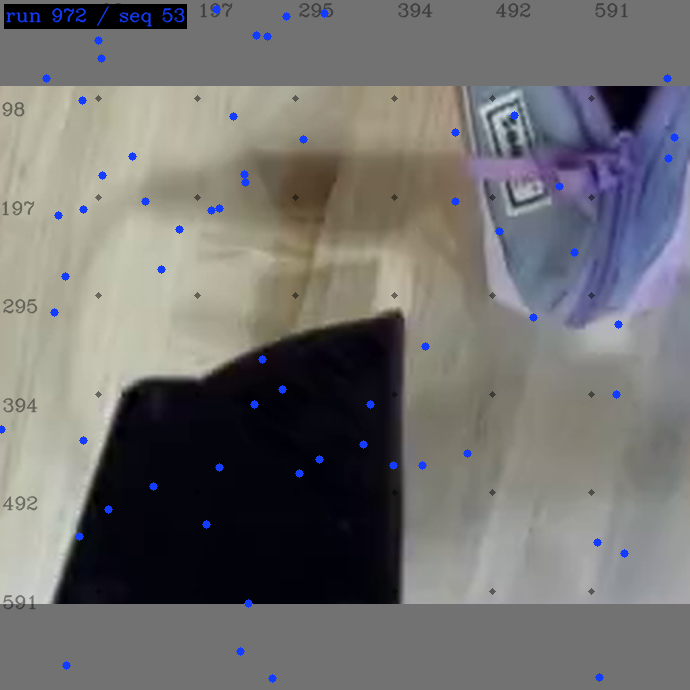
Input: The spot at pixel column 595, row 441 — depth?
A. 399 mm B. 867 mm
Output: A
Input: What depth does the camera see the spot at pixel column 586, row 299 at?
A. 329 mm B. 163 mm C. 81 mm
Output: A
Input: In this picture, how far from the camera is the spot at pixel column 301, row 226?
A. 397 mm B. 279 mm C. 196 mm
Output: A
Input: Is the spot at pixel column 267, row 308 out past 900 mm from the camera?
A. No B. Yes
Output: A
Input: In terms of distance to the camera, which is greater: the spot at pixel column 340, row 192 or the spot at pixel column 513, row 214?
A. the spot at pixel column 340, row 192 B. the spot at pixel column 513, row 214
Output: A
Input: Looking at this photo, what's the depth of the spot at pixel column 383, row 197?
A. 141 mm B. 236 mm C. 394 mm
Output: C
